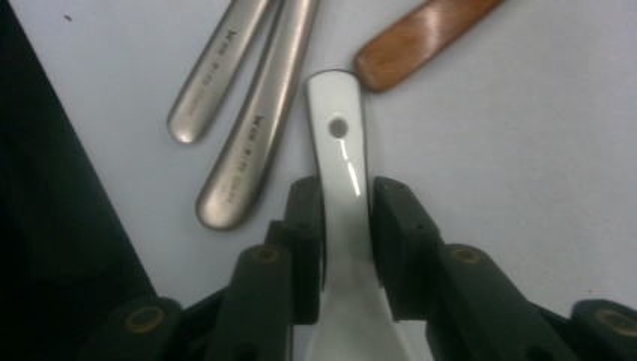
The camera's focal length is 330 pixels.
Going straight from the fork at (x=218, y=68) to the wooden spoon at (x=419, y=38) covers 6.4 cm.
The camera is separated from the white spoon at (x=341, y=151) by 8.6 cm.
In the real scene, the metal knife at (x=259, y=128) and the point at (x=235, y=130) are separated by 0.8 cm, point to point.
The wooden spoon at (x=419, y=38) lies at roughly 10.1 cm from the camera.
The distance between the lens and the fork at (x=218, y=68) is 10.3 cm.
